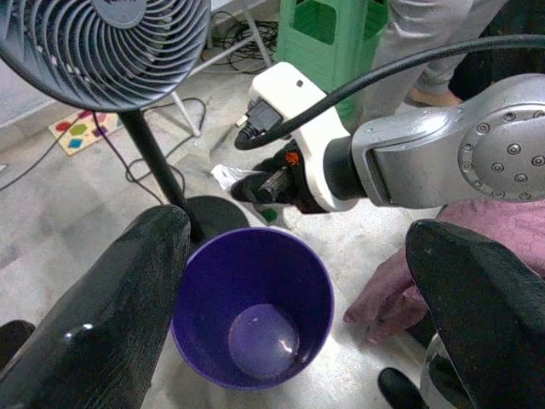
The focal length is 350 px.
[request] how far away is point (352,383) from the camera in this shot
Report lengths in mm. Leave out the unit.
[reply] 748
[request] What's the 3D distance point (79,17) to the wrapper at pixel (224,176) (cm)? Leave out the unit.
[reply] 22.7
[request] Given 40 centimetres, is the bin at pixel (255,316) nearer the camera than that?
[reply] Nope.
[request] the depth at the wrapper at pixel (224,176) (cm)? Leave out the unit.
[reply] 35.6
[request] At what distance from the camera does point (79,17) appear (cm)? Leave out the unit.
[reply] 36.2
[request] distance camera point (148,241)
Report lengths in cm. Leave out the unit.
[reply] 7.6
